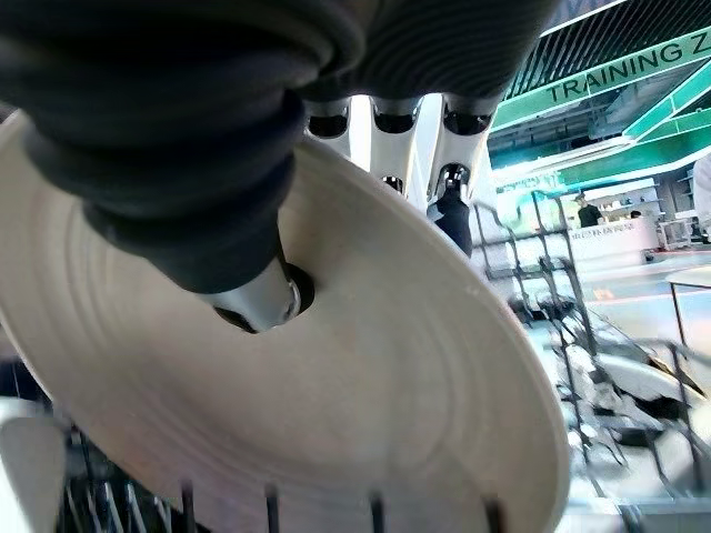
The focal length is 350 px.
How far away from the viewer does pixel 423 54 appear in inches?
2.88

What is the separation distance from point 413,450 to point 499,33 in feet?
0.452

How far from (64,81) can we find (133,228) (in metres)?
0.024

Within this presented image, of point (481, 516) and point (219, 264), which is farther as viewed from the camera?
point (481, 516)

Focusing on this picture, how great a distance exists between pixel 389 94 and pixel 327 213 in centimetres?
3.2

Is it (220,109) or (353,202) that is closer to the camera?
(220,109)

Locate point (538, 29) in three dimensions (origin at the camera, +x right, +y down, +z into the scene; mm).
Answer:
(40, -51, 71)

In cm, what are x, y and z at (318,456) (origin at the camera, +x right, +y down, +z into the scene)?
(-1.0, 8.3, 16.8)

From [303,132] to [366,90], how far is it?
0.084 ft

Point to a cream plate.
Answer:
(367, 389)

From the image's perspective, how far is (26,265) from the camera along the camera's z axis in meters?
0.135

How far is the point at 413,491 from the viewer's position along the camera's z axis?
0.149 metres

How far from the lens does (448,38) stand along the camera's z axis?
70 millimetres

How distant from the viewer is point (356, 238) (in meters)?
0.096

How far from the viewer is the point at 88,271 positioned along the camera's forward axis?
14.2 centimetres

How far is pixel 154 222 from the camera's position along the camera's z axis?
0.060 metres

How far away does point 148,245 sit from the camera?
0.062 meters

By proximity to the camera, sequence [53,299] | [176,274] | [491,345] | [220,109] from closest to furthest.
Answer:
[220,109], [176,274], [491,345], [53,299]
